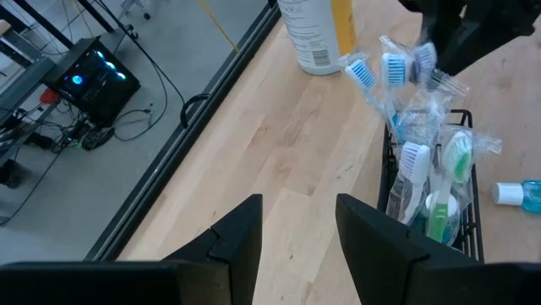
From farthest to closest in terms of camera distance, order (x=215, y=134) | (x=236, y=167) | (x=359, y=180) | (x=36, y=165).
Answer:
(x=36, y=165) > (x=215, y=134) > (x=236, y=167) > (x=359, y=180)

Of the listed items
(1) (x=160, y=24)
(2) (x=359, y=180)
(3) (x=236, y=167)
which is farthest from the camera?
(1) (x=160, y=24)

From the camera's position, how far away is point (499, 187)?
0.924 feet

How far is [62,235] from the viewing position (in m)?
1.74

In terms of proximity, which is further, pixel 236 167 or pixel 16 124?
pixel 16 124

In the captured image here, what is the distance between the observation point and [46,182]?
210.0 cm

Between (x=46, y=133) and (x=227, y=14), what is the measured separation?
1.89m

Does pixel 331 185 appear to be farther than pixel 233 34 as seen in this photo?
No

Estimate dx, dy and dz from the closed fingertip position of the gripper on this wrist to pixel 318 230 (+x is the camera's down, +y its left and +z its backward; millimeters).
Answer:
(76, -47, -234)

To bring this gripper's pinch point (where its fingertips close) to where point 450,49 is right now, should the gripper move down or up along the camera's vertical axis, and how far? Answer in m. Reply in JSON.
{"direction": "up", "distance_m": 0.104}

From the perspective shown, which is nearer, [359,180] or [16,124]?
[359,180]

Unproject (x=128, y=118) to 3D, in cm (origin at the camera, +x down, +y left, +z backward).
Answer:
(-29.1, 113.4, -214.7)

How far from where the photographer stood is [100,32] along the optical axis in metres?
2.93

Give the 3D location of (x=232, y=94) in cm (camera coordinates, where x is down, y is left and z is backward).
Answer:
(-12.0, 8.0, -54.1)

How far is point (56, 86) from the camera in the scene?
1.87 meters

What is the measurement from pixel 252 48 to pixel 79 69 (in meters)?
1.97

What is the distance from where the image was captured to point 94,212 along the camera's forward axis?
174.2cm

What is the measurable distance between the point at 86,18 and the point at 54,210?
222.9 centimetres

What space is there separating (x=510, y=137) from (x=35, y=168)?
9.762ft

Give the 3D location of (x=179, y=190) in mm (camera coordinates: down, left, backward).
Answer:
(59, 156, -459)

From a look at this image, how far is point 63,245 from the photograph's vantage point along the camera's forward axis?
5.543 feet

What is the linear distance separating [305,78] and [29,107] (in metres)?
2.71

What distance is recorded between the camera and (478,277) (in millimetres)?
40

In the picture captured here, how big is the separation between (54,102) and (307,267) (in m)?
2.60

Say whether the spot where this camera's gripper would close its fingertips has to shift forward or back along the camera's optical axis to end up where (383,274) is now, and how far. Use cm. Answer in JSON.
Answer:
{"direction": "back", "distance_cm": 4.1}

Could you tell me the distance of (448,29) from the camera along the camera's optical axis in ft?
0.77

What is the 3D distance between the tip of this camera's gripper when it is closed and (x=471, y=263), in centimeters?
6.2
